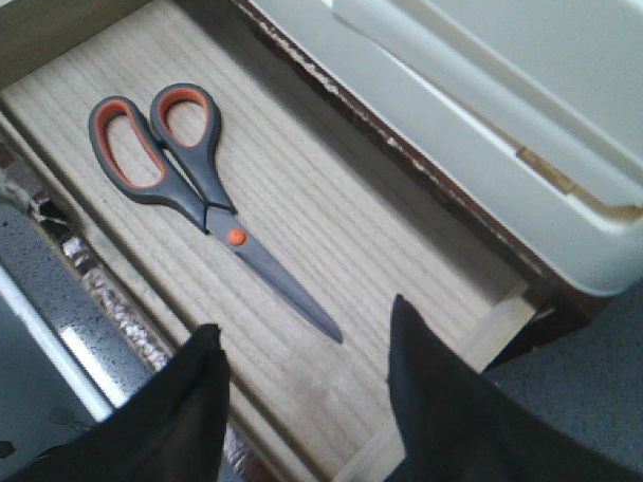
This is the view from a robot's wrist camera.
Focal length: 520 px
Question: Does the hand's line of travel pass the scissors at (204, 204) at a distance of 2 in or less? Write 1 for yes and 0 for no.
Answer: 0

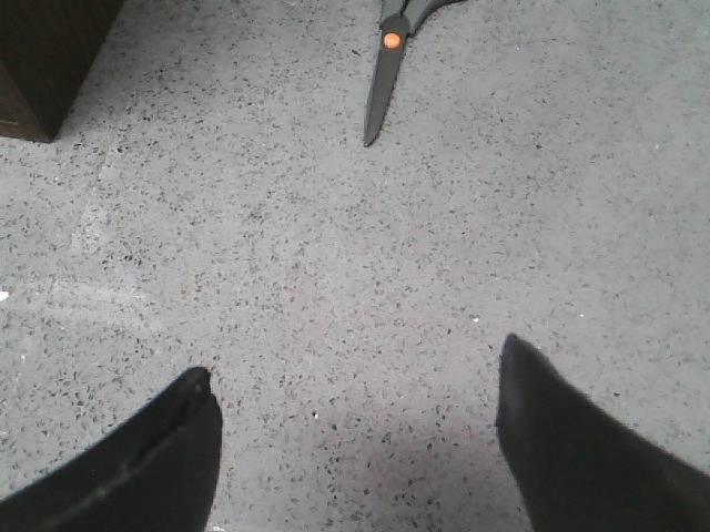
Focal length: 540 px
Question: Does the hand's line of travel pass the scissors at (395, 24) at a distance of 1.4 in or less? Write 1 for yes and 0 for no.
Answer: 0

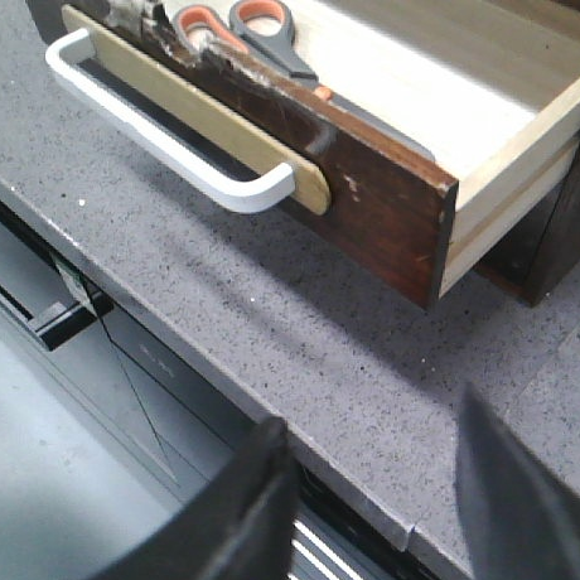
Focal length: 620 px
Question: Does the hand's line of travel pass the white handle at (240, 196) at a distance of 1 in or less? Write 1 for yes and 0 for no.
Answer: 0

